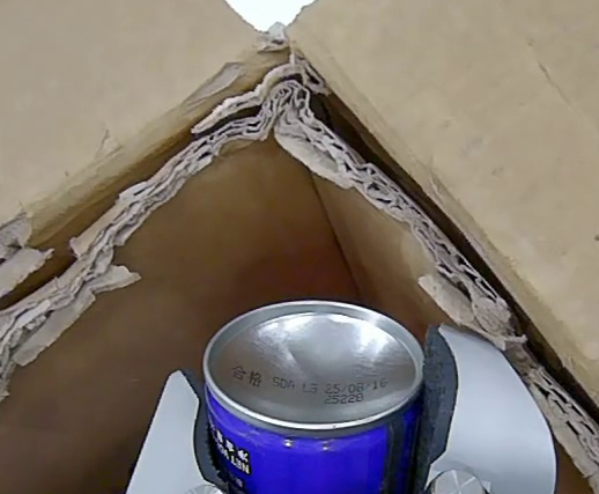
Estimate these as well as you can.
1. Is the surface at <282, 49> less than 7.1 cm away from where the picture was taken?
nope
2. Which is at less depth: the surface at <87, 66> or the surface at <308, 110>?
the surface at <308, 110>
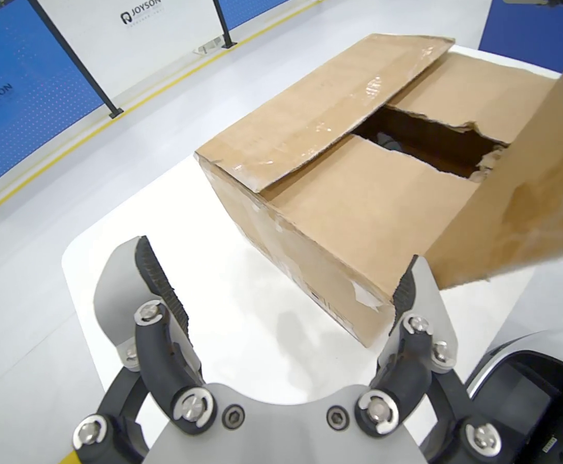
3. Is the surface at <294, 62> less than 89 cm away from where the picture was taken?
nope
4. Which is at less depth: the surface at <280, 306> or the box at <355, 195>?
the box at <355, 195>
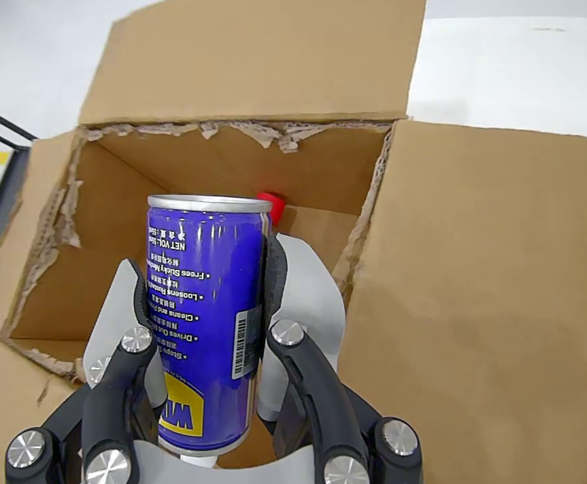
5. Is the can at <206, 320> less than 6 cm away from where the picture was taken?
nope
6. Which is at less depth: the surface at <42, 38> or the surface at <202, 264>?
the surface at <202, 264>
